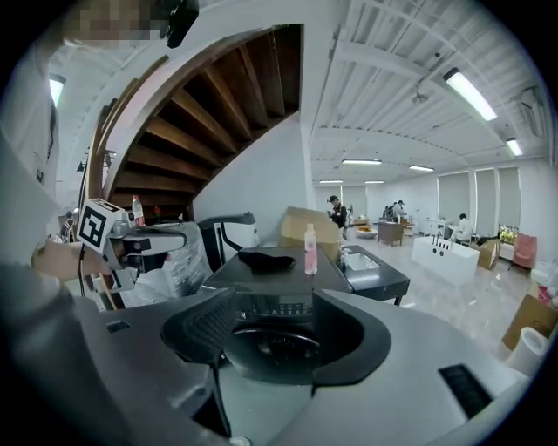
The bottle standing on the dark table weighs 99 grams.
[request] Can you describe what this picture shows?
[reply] A fisheye view from a gripper shows a bright, white-walled workspace with a curved wooden staircase, a dark table holding a bottle and a dark cloth-like item, cardboard boxes, and a few people in the background.
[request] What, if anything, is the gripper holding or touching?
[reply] The gripper doesn't appear to be holding or touching anything.
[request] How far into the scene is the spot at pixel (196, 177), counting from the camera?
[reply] 55.8 inches.
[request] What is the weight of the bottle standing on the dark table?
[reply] It weighs 99 grams.
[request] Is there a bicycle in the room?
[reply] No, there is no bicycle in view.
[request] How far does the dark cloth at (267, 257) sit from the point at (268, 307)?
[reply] 10.8 inches.
